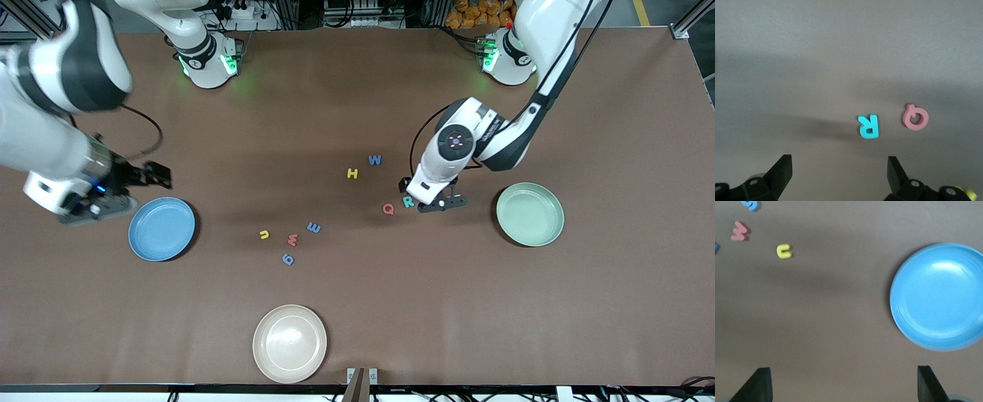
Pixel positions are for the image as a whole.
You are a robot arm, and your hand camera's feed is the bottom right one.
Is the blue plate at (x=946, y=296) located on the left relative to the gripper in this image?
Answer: No
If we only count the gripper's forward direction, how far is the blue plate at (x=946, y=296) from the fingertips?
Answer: Approximately 11.4 in
